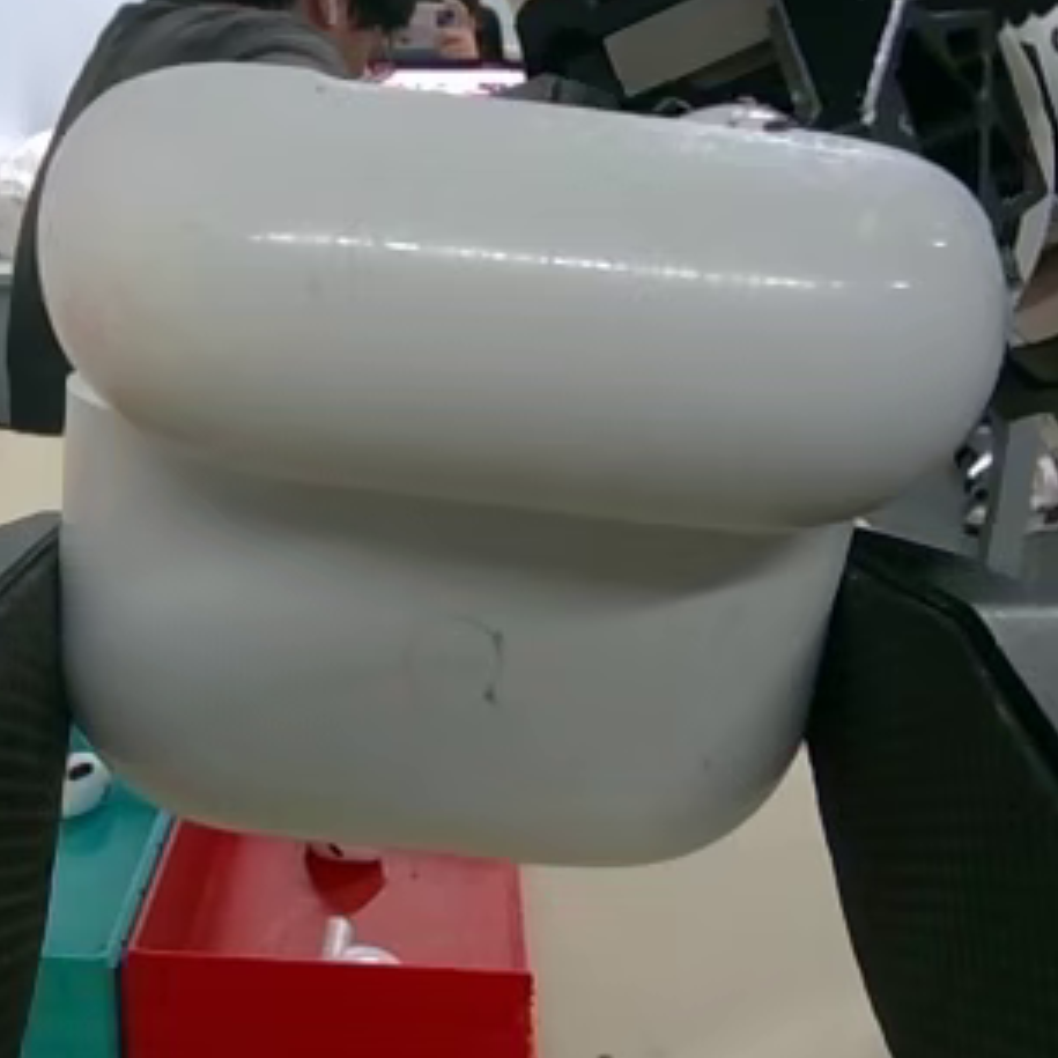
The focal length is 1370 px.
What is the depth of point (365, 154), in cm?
7.6
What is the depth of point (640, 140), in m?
0.08
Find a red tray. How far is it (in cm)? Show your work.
Position in the image: (254, 1031)
Opposite edges: (127, 970), (531, 997)
Size in the image = sqrt((531 - 127)**2 + (997 - 970)**2) = 405 px
Actual size ~ 7.1 cm
Depth = focal length * actual size / size in the image = 1370 * 7.1 / 405 = 24.0 cm
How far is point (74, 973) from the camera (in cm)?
24.0
